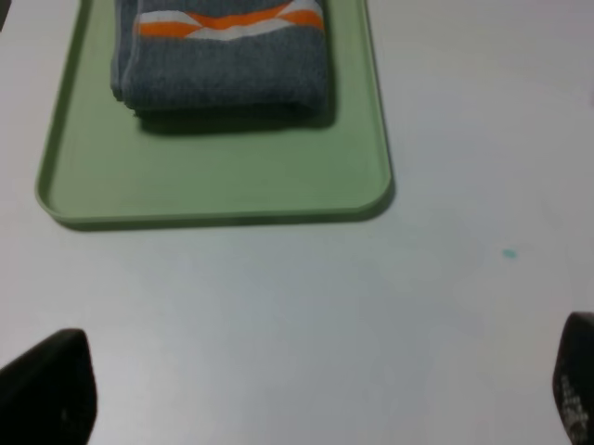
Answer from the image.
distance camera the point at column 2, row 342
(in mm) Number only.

370

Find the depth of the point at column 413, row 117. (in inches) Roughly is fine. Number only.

18

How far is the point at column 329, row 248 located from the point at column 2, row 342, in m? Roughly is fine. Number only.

0.23

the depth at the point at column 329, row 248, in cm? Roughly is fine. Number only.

40

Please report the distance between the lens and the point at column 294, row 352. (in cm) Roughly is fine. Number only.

36

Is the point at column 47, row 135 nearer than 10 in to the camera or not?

no

